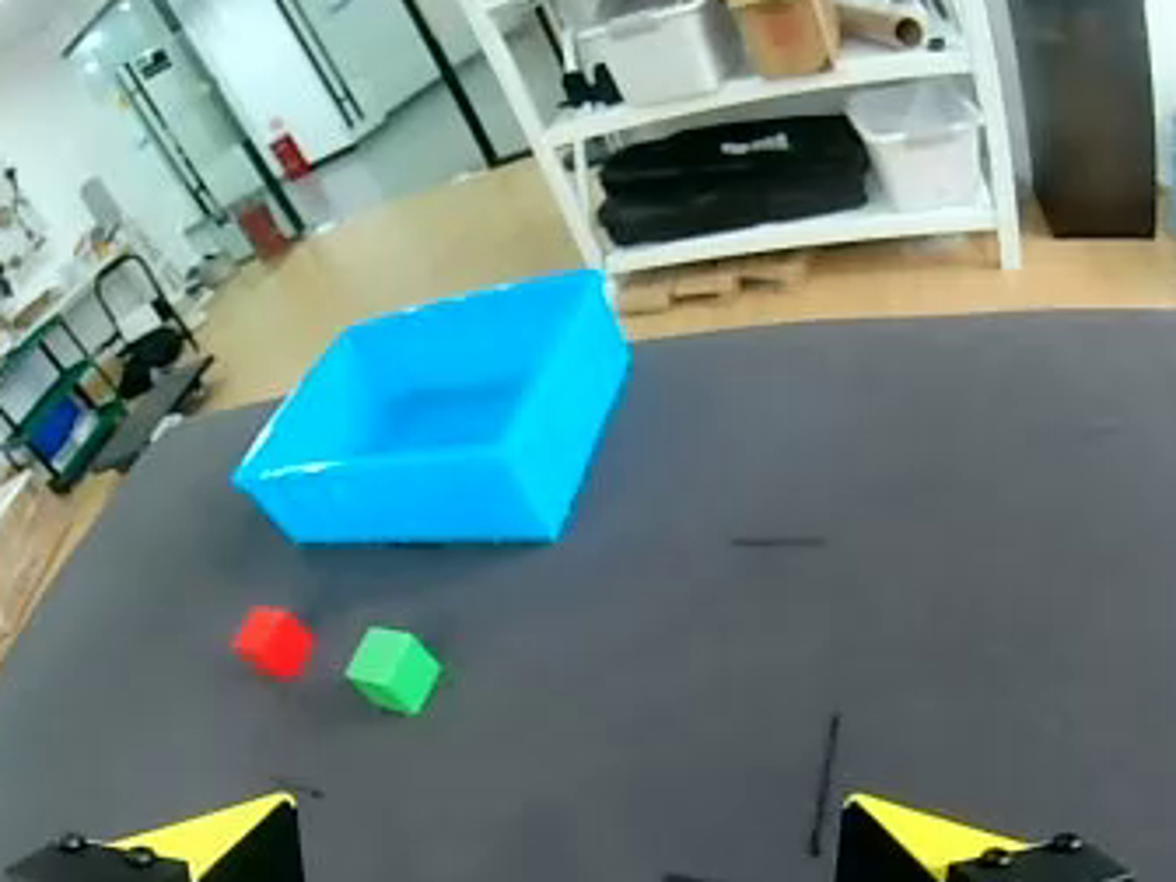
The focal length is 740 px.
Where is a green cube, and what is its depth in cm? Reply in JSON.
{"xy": [393, 663], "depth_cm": 35.2}
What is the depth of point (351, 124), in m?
3.363
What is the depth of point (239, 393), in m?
2.643
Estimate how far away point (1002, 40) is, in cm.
135.4
